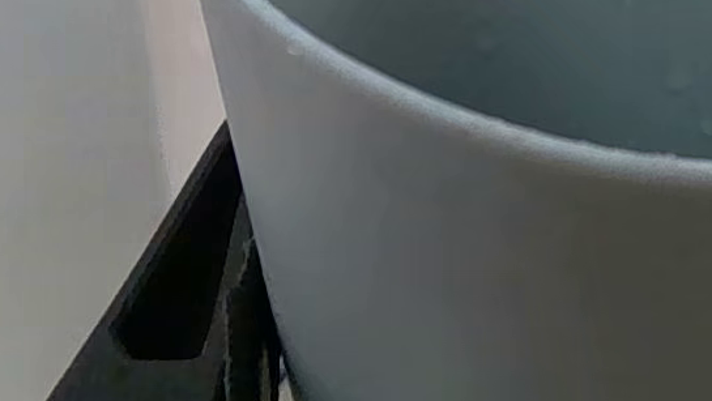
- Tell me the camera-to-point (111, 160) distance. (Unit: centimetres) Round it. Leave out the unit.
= 15
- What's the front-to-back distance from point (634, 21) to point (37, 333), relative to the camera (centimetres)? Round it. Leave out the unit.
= 3
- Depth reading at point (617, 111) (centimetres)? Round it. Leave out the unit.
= 14
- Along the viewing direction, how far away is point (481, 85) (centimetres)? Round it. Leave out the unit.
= 14
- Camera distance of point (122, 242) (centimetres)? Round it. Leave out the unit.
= 16
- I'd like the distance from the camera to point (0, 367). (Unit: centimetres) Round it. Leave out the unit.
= 16
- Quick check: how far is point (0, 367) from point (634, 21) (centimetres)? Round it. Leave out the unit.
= 12
